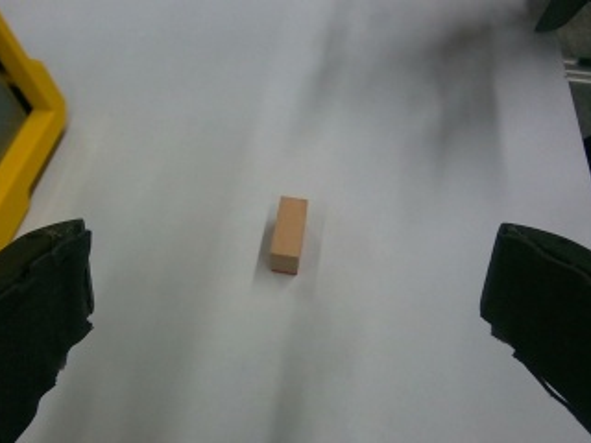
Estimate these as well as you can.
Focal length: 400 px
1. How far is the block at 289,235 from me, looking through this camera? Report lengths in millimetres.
Somewhere near 207 millimetres.
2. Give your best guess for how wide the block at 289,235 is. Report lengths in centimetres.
About 1.8 centimetres across.
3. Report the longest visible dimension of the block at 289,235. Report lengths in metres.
Roughly 0.040 metres.
